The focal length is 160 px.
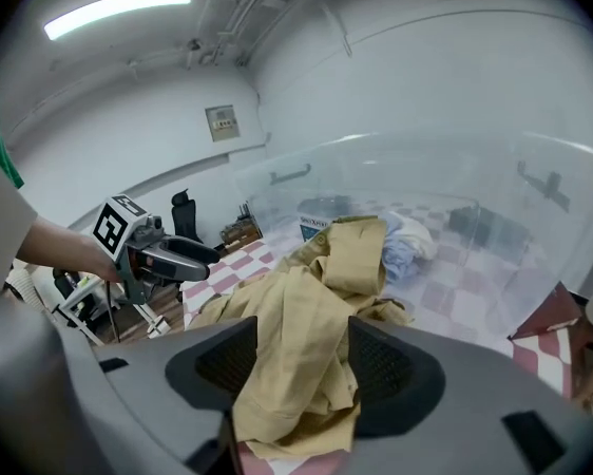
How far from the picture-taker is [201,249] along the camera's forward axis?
26.1cm

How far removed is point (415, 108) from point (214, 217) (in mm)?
2886

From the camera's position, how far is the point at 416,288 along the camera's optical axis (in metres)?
0.283

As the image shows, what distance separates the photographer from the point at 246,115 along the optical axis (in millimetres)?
2198

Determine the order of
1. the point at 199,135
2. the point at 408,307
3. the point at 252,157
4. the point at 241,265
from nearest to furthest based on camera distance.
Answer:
the point at 408,307 < the point at 241,265 < the point at 199,135 < the point at 252,157

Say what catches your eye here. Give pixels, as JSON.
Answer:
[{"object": "garment", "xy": [303, 326]}]

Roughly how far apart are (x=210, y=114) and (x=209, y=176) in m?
0.966

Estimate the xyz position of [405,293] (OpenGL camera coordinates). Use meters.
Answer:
(0.227, -0.117, -0.280)

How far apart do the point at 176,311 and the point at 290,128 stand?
2717 millimetres

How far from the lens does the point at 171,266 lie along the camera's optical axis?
0.181m

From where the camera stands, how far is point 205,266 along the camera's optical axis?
0.204m

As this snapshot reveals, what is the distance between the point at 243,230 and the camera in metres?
2.520

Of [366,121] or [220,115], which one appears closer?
[366,121]

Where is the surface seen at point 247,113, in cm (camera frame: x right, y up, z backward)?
(-81.5, 203.4, -219.3)

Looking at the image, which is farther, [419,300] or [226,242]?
[226,242]

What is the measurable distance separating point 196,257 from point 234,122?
108.90 inches

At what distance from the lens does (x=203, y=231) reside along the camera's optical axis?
241.7 centimetres

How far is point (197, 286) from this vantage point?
0.479 metres
